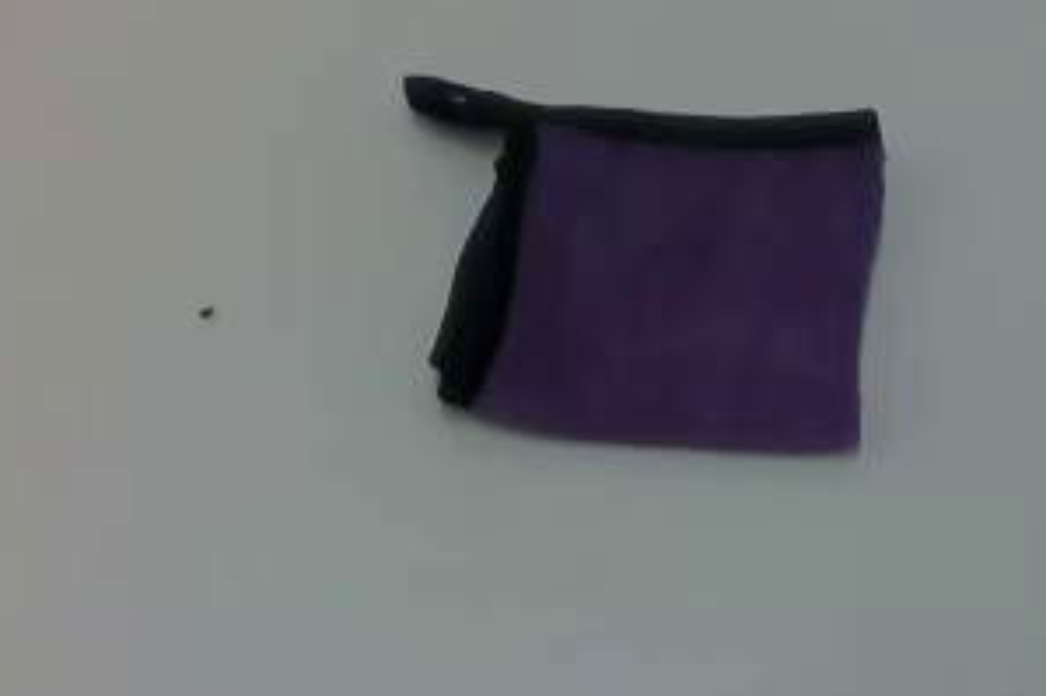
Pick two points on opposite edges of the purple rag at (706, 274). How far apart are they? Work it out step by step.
True size ≈ 11.2 cm
Edges: (461, 256), (869, 286)
Size in the image = sqrt((869 - 461)^2 + (286 - 256)^2) = 409 px
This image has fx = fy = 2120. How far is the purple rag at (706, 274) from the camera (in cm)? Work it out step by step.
Depth = focal length * true size / size in the image = 2120 * 11.2 / 409 = 58.1 cm
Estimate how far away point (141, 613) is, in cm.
53.1
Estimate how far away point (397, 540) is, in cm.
54.4
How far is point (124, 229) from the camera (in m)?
0.59
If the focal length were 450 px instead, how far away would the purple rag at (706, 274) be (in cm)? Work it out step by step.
Depth = focal length * true size / size in the image = 450 * 11.2 / 409 = 12.3 cm
